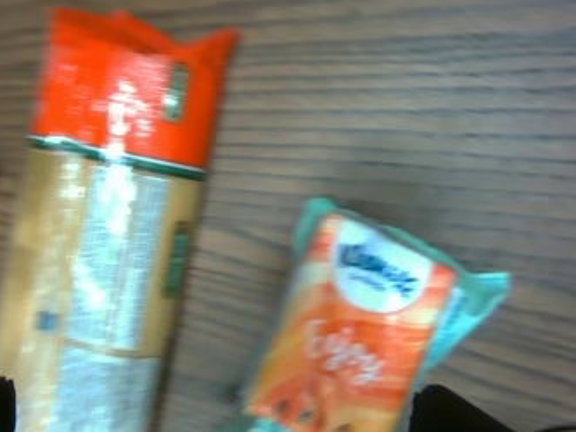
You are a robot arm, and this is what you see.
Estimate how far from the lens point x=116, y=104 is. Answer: 22 cm
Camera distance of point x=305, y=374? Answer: 19 cm
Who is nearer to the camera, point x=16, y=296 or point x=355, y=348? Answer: point x=355, y=348
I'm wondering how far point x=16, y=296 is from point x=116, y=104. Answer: 10 cm
